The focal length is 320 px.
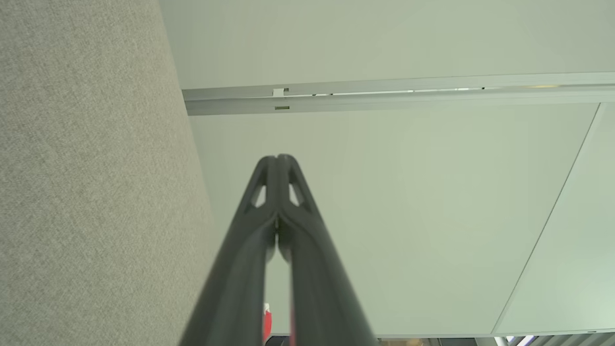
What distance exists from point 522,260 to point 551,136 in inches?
17.69

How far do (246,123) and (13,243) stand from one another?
25.35 inches

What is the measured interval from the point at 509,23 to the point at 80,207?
0.76m

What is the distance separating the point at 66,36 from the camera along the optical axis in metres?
0.17

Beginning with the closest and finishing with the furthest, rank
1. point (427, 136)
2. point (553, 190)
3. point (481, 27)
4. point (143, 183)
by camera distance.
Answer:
point (143, 183), point (481, 27), point (427, 136), point (553, 190)

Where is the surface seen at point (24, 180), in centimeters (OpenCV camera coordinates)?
(-14.7, 0.5, 14.9)

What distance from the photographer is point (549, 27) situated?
646 millimetres

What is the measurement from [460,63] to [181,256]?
0.65m

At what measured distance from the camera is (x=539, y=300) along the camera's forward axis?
3.907 feet

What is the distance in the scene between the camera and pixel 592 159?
2.758 feet

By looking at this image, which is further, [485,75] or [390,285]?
[390,285]

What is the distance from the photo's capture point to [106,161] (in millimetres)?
216

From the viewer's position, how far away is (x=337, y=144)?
0.81m

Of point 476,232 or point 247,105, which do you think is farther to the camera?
point 476,232

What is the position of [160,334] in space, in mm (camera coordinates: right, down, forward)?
(-144, 160, 311)

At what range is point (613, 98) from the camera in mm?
728

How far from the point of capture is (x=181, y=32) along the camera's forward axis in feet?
2.07

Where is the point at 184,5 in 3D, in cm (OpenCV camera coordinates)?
(-24.5, -33.9, 60.0)

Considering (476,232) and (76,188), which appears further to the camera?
(476,232)

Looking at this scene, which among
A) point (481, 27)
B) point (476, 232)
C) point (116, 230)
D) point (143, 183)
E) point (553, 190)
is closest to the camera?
point (116, 230)

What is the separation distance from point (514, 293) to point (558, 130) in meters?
0.62

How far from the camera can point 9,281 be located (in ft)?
0.47

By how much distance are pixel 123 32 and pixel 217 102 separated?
19.95 inches
